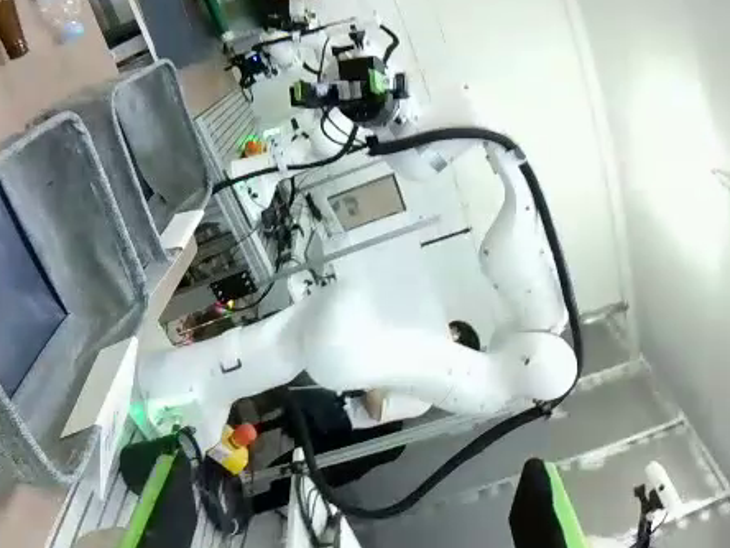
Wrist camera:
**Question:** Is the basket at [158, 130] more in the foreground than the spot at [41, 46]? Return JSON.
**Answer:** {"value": false}

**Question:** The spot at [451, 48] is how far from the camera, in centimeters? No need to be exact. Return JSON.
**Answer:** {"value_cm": 347}

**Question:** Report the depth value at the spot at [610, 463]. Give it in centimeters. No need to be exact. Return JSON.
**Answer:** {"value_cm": 347}

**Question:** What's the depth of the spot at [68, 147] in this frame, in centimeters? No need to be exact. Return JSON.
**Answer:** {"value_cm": 51}

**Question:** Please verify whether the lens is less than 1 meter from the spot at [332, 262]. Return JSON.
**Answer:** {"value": false}

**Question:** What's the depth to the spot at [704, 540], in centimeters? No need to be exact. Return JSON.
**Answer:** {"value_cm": 286}

